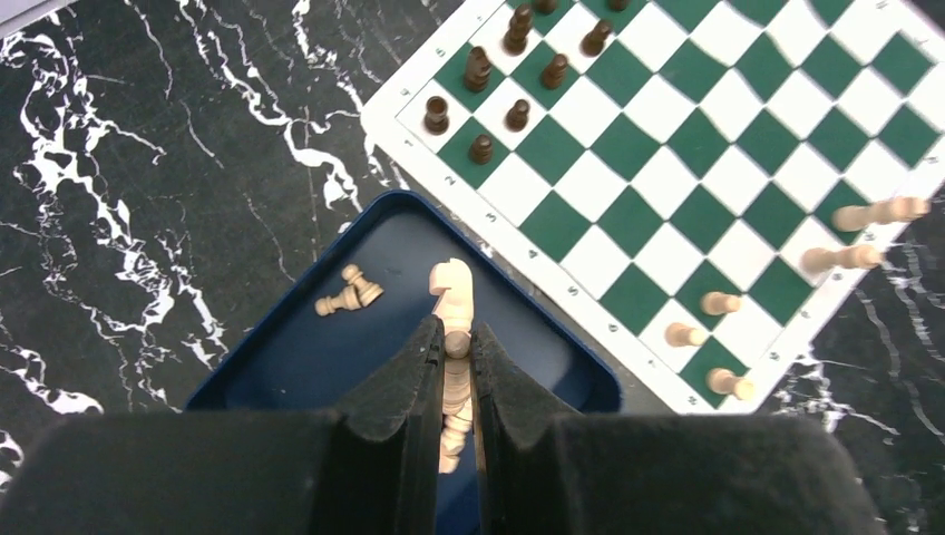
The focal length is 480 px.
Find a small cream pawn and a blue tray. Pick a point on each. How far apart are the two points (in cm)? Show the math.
Small cream pawn: at (346, 301), depth: about 30.2 cm
Blue tray: at (307, 356), depth: about 31.2 cm
Offset in the image plane: about 4.6 cm
Depth offset = 31.2 - 30.2 = 1.0 cm
Distance = sqrt(offset in the image plane^2 + depth offset^2) = sqrt(4.6^2 + 1.0^2) = 4.7 cm
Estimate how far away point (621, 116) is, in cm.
33.1
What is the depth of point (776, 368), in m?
0.329
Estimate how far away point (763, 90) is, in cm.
33.7
